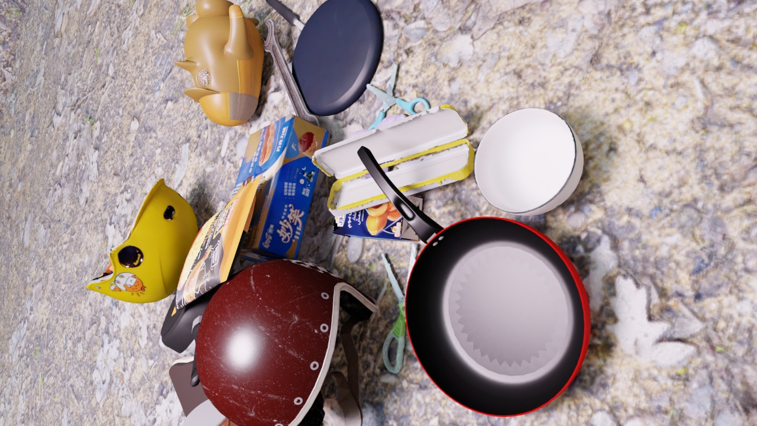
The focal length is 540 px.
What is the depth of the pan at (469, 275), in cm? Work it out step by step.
Opposite edges: (360, 147), (550, 402)
Real size ≈ 36.1 cm
Size in the image = √((550 - 360)² + (402 - 147)²) = 318 px
Distance = focal length · real size / size in the image = 540 · 36.1 / 318 = 61.3 cm
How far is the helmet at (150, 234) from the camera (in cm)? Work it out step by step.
Opposite edges: (182, 196), (114, 298)
Real size ≈ 23.0 cm
Size in the image = √((182 - 114)² + (298 - 196)²) = 123 px
Distance = focal length · real size / size in the image = 540 · 23.0 / 123 = 101.0 cm
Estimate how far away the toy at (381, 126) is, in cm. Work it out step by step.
Opposite edges: (410, 115), (366, 177)
Real size ≈ 10.5 cm
Size in the image = √((410 - 366)² + (177 - 115)²) = 76 px
Distance = focal length · real size / size in the image = 540 · 10.5 / 76 = 74.6 cm
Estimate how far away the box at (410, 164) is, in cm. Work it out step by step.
Opposite edges: (327, 201), (474, 152)
Real size ≈ 19.5 cm
Size in the image = √((474 - 327)² + (201 - 152)²) = 155 px
Distance = focal length · real size / size in the image = 540 · 19.5 / 155 = 67.9 cm
